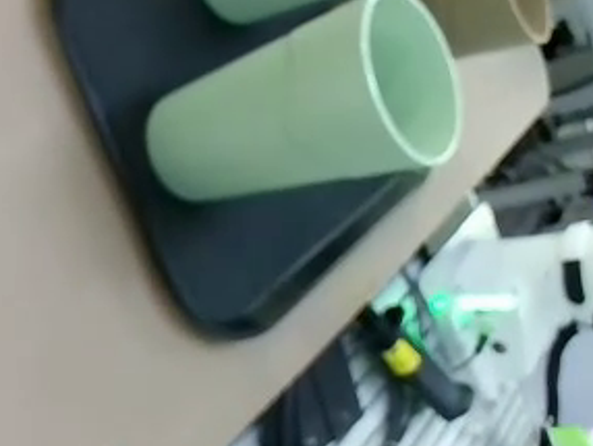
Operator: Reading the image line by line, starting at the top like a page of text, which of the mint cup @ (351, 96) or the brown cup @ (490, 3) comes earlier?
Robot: the brown cup
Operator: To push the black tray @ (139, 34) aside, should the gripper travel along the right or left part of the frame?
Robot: left
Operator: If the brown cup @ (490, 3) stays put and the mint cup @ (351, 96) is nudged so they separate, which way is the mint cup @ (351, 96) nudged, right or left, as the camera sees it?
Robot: left
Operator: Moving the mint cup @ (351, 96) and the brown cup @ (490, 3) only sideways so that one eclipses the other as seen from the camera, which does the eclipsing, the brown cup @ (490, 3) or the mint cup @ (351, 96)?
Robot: the mint cup
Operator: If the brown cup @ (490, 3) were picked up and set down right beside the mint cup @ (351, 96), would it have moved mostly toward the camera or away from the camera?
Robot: toward the camera
